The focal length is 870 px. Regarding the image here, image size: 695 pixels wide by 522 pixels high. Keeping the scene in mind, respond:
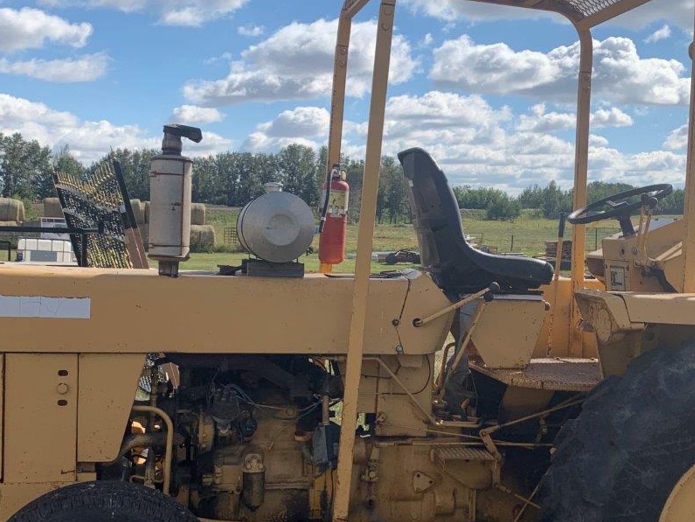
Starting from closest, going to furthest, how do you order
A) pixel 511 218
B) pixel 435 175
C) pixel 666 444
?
1. pixel 666 444
2. pixel 435 175
3. pixel 511 218

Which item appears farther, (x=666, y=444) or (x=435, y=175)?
(x=435, y=175)

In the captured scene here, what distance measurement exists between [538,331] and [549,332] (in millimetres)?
1082

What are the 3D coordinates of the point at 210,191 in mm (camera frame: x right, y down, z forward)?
(-1781, -903, 11548)

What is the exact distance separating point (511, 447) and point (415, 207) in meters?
1.29

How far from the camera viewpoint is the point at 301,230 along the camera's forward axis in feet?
12.6

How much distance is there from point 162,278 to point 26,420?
82 cm

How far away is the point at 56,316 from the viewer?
3.74 m

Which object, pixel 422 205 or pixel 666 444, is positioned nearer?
pixel 666 444

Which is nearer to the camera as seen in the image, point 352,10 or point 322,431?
point 322,431

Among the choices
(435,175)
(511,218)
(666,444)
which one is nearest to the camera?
(666,444)

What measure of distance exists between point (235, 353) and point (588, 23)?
2.77 metres

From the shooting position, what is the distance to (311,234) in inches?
153

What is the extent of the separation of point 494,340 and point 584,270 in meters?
1.61

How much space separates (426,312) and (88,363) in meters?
1.49

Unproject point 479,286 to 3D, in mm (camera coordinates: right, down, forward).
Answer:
(620, 118, 4070)

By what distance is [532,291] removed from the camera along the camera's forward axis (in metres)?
4.24

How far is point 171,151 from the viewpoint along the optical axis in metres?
3.86

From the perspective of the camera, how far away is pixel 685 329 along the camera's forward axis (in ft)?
12.9

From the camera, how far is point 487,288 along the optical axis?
401 centimetres

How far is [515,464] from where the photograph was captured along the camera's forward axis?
427 cm

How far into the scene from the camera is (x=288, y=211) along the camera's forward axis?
3799 mm

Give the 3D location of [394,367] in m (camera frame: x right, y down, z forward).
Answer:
(0.22, 0.50, 4.07)
